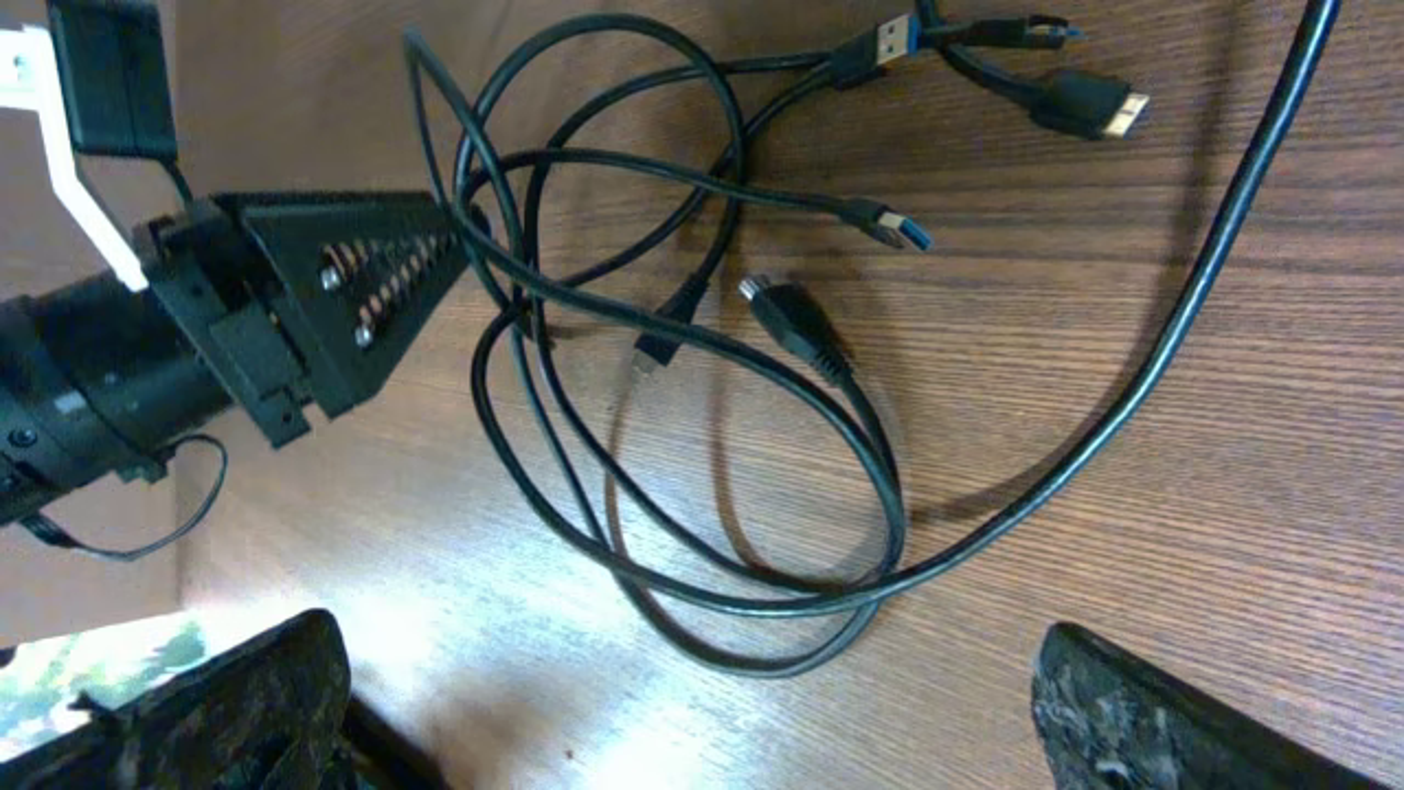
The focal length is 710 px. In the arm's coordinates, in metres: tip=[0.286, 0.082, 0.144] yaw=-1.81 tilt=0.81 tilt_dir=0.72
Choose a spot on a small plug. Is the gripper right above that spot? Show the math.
Small plug: at (786, 310)
Spot straight below the gripper: (1030, 511)
Offset right in the picture ≈ -0.085 m
Offset up in the picture ≈ 0.065 m
Picture right, in the arm's axes = (cos(yaw), sin(yaw)) = (cos(-1.81), sin(-1.81)) = (-0.237, -0.972)
Picture up, in the arm's axes = (-sin(yaw), cos(yaw)) = (0.972, -0.237)
Move = offset right × picture right + offset up × picture up = -0.085 × (-0.237, -0.972) + 0.065 × (0.972, -0.237) = (0.083, 0.067) m
New position = tip + move = (0.286, 0.082) + (0.083, 0.067) = (0.369, 0.149) m
Length of the move = √(0.083² + 0.067²) = 0.107 m
Lined up (within 0.02 m)? 0.107 ≥ 0.02, so no
